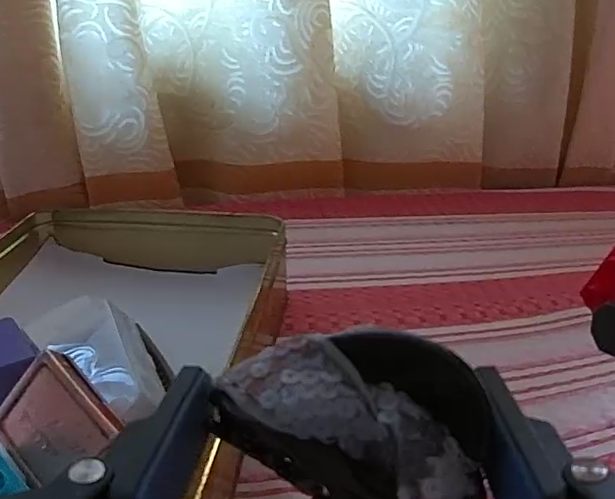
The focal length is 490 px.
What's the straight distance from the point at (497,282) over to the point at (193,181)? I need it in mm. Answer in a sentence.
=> The vector from the point at (497,282) to the point at (193,181) has a length of 306 millimeters.
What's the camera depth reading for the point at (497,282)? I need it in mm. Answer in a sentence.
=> The point at (497,282) lies at roughly 336 millimeters from the camera.
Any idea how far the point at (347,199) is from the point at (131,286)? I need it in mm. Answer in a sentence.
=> The distance from the point at (347,199) to the point at (131,286) is 243 millimeters.
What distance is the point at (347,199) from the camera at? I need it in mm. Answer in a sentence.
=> The camera's distance to the point at (347,199) comes out to 483 millimeters.
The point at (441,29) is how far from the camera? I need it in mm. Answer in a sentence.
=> The point at (441,29) has a depth from the camera of 407 millimeters.
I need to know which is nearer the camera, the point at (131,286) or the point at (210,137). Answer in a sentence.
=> Looking at the point at (131,286) and the point at (210,137), what sits nearer the lens is the point at (131,286).
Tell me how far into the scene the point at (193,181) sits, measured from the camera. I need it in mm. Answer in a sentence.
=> The z-distance from the camera to the point at (193,181) is 480 millimeters.
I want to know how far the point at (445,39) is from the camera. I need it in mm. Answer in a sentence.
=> The camera's distance to the point at (445,39) comes out to 413 millimeters.
